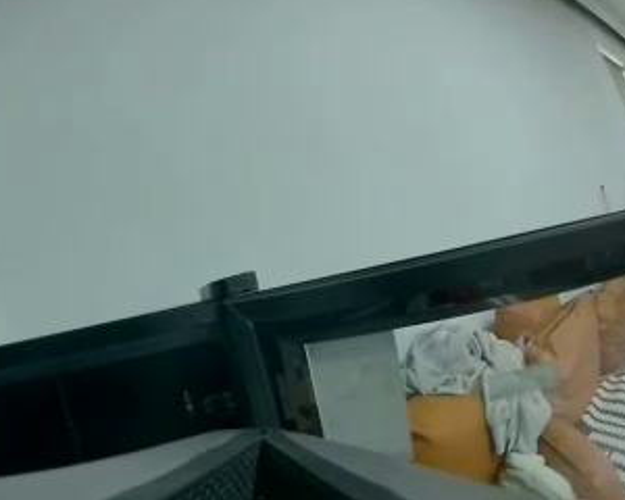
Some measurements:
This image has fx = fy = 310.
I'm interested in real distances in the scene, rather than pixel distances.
Tell me the distance between the point at (223, 184) and the point at (9, 232). Round it.
=> A string stretched from the point at (223, 184) to the point at (9, 232) would measure 55 centimeters.
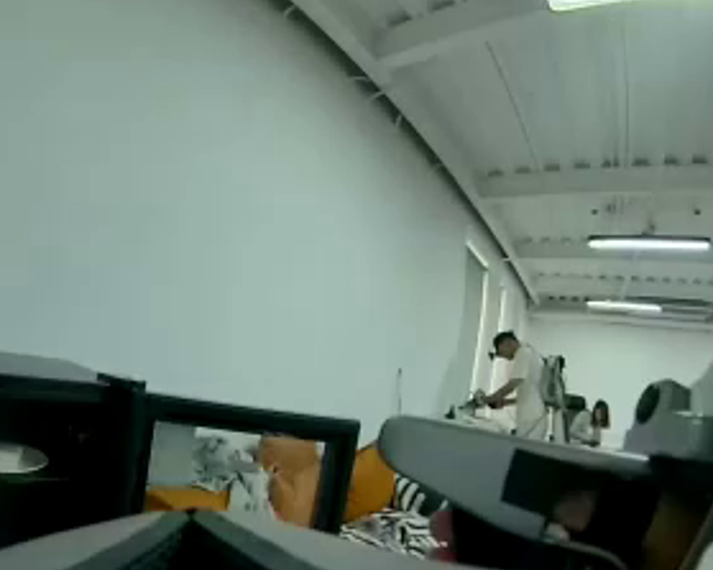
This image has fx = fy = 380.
Tell me the distance between the point at (481, 210) and the point at (448, 277). Round it.
=> A string stretched from the point at (481, 210) to the point at (448, 277) would measure 80 centimeters.
